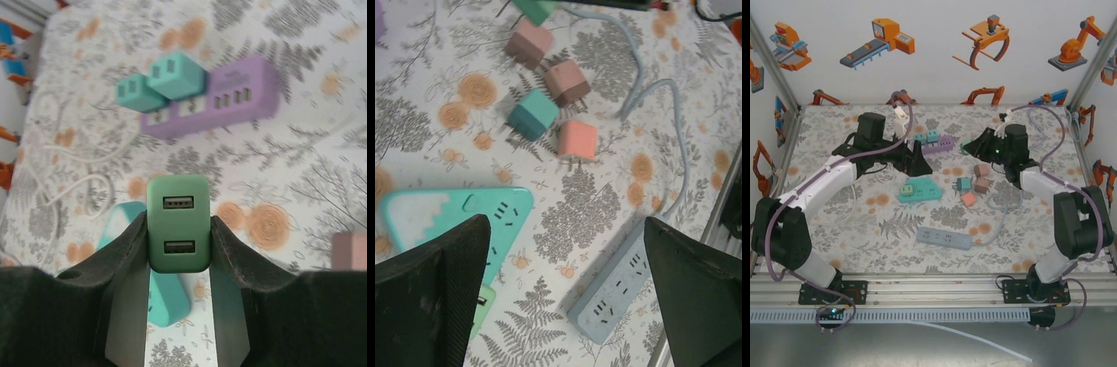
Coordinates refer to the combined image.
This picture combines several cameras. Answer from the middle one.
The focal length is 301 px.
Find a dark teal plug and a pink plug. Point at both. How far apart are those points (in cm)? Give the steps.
Dark teal plug: at (533, 115), depth ≈ 32.5 cm
Pink plug: at (528, 42), depth ≈ 34.0 cm
Offset across the image ≈ 8.7 cm
Depth offset = 34.0 - 32.5 = 1.5 cm
Distance = √(offset across the image² + depth offset²) = √(8.7² + 1.5²) = 8.8 cm
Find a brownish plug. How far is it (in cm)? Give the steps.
Location: (566, 82)
Opposite edges: (557, 64), (575, 100)
Size in pixels = √((575 - 557)² + (100 - 64)²) = 40 px
Actual size ≈ 4.7 cm
Depth = focal length · actual size / size in pixels = 301 · 4.7 / 40 = 35.4 cm
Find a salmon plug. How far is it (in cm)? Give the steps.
Location: (576, 140)
Opposite edges: (576, 162), (579, 121)
Size in pixels = √((579 - 576)² + (162 - 121)²) = 41 px
Actual size ≈ 4.7 cm
Depth = focal length · actual size / size in pixels = 301 · 4.7 / 41 = 34.5 cm
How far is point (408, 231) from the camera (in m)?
0.238
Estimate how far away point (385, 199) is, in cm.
23.2
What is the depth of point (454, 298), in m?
0.104
